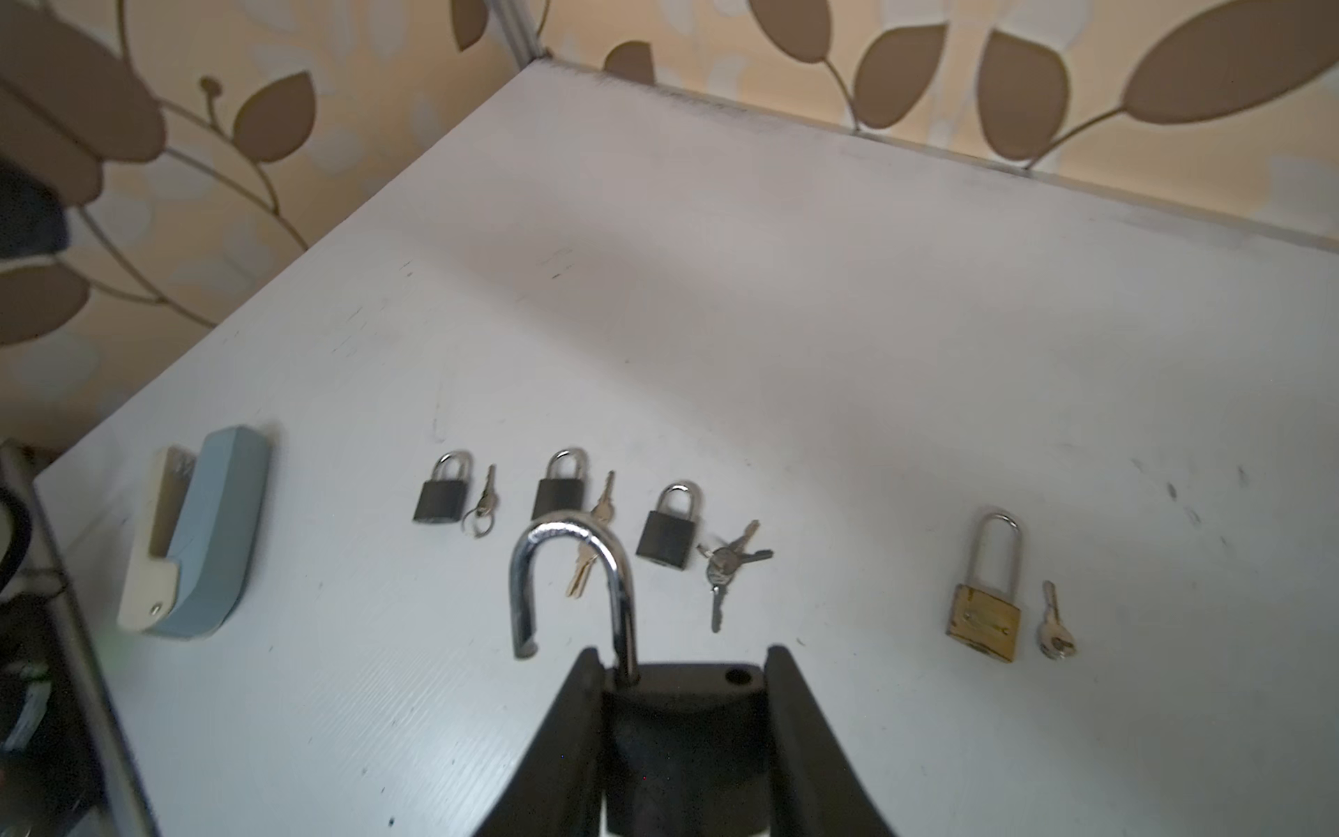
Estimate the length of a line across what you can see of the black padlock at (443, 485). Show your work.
Actual span ≈ 5.5 cm
Endpoints: (436, 523), (450, 452)
Span in pixels = √((450 - 436)² + (523 - 452)²) = 72 px
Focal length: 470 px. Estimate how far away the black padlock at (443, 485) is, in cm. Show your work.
Distance = focal length · actual span / span in pixels = 470 · 5.5 / 72 = 35.9 cm
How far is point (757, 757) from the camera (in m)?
0.08
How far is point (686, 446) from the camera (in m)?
0.34
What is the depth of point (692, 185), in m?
0.47
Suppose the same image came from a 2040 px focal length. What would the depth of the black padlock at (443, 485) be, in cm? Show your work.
Distance = focal length · actual span / span in pixels = 2040 · 5.5 / 72 = 155.8 cm
